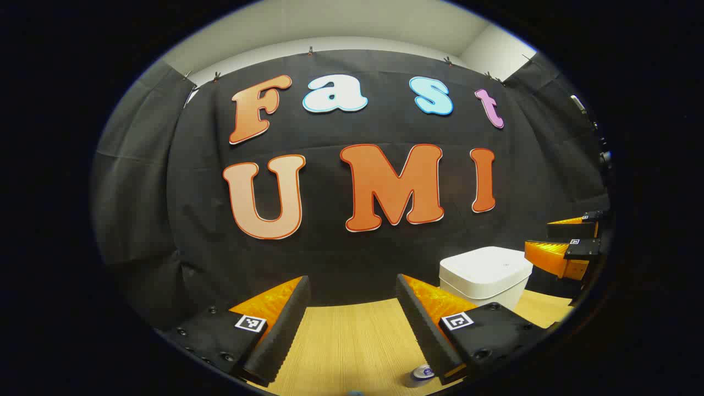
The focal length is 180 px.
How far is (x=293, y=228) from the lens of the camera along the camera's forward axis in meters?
0.564

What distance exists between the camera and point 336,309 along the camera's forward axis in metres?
0.573

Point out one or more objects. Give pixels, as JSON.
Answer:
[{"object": "pale wooden tabletop", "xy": [352, 341]}, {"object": "white square plastic garbage bin", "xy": [485, 274]}, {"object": "pop can", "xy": [422, 374]}]

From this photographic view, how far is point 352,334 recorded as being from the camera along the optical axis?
0.408 meters

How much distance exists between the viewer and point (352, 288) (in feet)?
1.907

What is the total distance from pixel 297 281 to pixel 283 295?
28mm

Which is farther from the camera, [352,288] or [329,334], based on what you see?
[352,288]

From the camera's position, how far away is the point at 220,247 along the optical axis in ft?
1.787

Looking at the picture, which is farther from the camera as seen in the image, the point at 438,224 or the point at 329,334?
the point at 438,224

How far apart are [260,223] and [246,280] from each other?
297 millimetres

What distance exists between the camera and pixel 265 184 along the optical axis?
0.561 meters

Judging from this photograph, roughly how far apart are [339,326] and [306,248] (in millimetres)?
340

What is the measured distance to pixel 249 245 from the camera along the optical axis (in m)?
0.565

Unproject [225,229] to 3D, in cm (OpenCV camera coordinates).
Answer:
(-49.6, 11.9, 55.7)

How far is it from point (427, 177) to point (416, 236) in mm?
240

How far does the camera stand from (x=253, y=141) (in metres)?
0.550

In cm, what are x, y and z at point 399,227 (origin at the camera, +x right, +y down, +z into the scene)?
(16.3, 10.0, 58.4)
